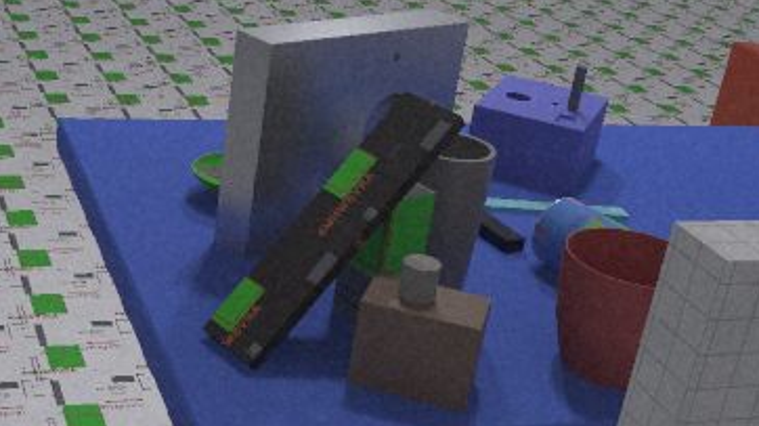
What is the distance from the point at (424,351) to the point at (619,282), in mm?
126 millimeters
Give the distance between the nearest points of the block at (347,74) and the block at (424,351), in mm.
139 millimeters
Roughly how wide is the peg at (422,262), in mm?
23 millimeters
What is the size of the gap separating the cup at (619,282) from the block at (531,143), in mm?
263 millimeters
